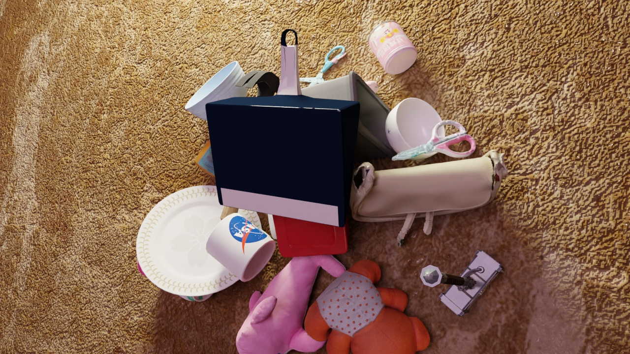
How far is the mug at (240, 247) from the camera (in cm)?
83.9
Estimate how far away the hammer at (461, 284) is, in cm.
57.1
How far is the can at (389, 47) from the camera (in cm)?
83.2
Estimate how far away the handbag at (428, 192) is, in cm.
69.8
